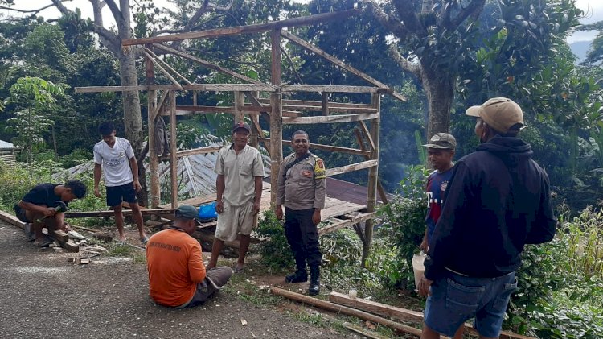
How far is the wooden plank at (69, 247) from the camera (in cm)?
609.4
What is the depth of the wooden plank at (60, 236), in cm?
631.6
